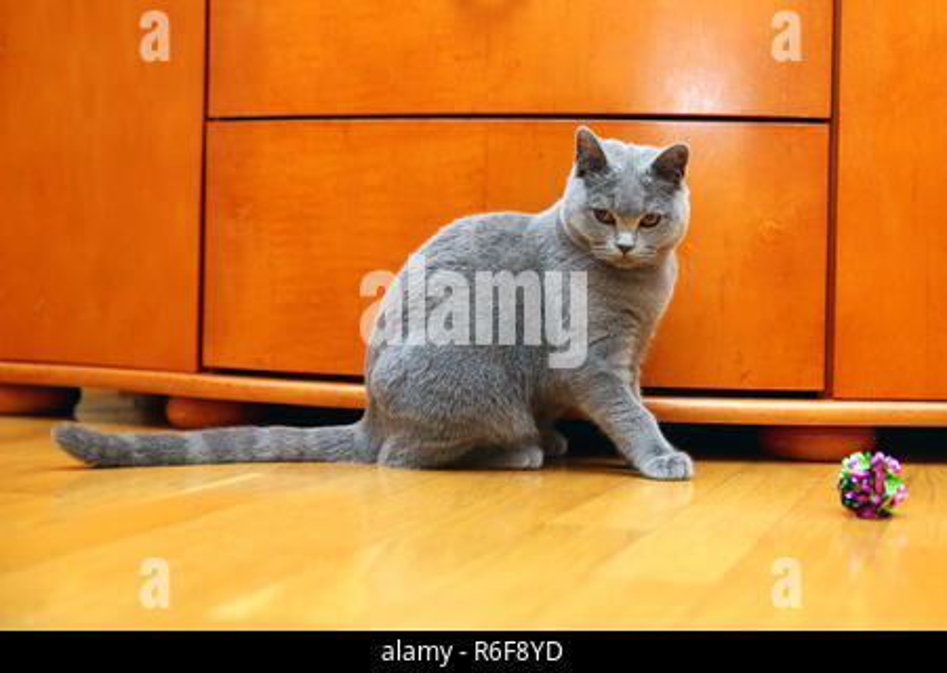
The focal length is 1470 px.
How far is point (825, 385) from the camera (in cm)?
132.4
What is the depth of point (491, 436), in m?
1.25
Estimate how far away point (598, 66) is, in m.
1.31
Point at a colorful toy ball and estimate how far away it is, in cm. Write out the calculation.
Pixel: (872, 484)
Opposite edges: (849, 457), (893, 512)
Size in pixels = √((893 − 849)² + (512 − 457)²) = 70 px
True size ≈ 5.2 cm
Distance = focal length × true size ÷ size in pixels = 1470 × 5.2 ÷ 70 = 109.2 cm
